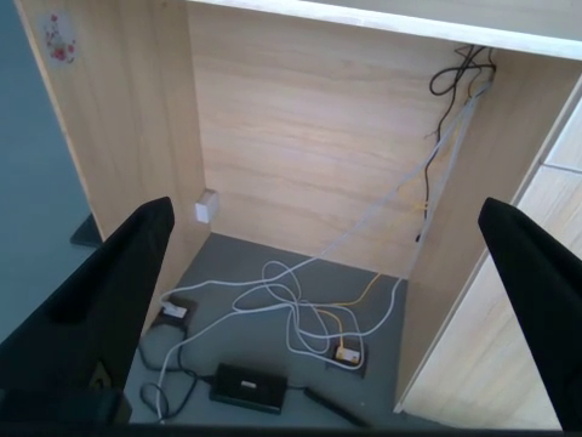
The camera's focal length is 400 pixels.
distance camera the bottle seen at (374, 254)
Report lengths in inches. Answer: No bottle visible.
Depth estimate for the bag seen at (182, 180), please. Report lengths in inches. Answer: No bag in this image.
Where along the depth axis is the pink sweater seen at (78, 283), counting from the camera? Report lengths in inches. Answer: Not in this picture.
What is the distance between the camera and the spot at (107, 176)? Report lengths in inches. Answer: About 32.9 in.
